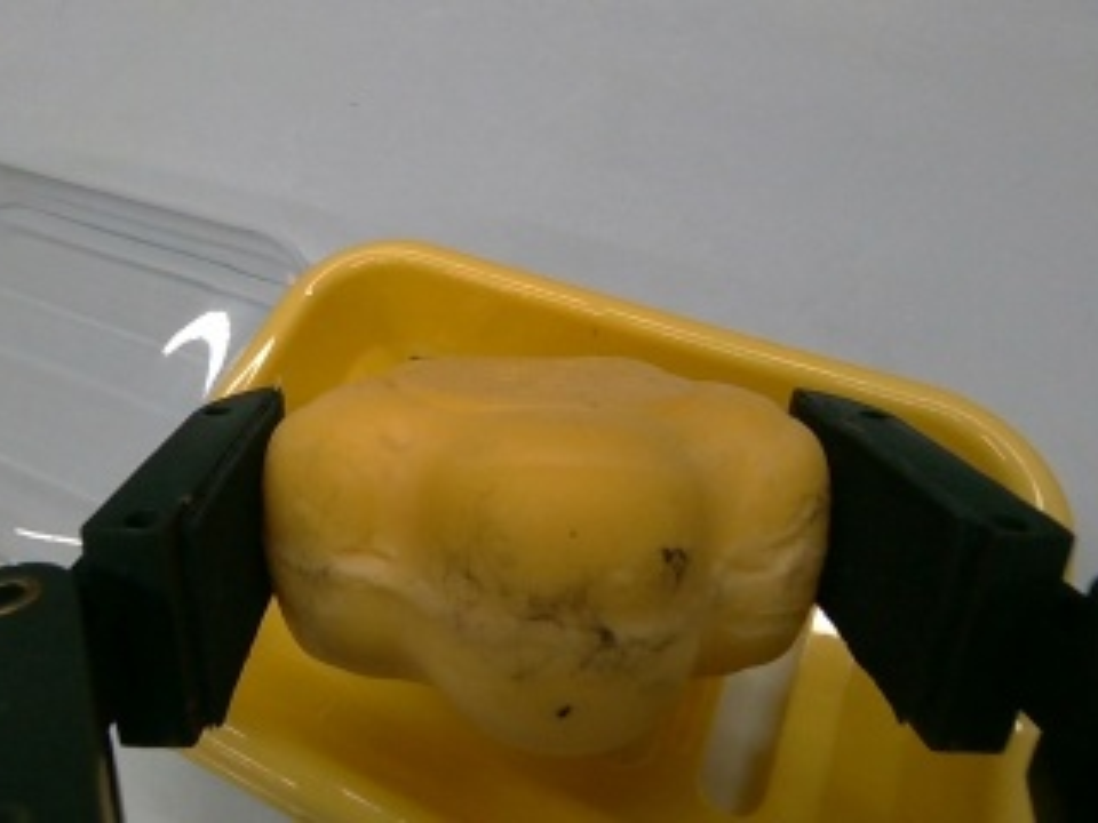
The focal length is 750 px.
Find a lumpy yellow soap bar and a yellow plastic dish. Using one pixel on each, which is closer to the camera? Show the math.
Lumpy yellow soap bar: at (547, 516), depth ≈ 6.6 cm
Yellow plastic dish: at (355, 725), depth ≈ 12.1 cm
Compare the depths: 6.6 < 12.1
Closer to the camera: lumpy yellow soap bar
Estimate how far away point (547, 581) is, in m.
0.066
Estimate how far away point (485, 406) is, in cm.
7.7
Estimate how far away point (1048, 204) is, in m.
0.174
